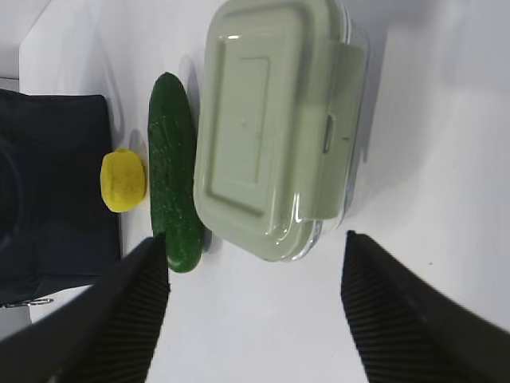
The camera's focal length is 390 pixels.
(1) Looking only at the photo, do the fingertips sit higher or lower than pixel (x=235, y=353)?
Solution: Higher
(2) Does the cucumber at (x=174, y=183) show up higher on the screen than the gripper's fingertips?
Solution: Yes
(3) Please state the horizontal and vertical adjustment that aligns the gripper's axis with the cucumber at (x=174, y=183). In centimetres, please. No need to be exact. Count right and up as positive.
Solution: (-6, -7)
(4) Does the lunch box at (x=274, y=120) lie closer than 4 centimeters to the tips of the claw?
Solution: No
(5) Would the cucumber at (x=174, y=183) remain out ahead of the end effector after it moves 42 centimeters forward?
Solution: No
